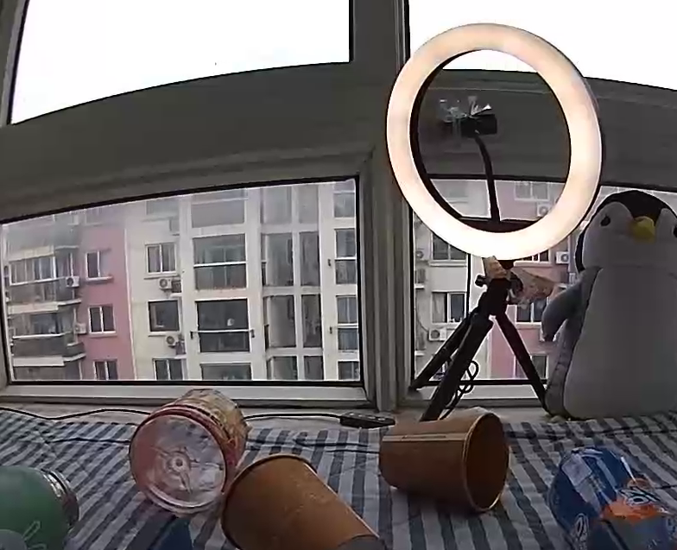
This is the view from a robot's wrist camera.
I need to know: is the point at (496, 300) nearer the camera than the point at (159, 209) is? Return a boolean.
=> true
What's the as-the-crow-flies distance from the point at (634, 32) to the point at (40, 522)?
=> It's about 90.4 centimeters.
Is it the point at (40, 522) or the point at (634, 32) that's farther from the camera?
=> I think the point at (634, 32).
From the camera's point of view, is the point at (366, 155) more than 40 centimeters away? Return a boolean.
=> true
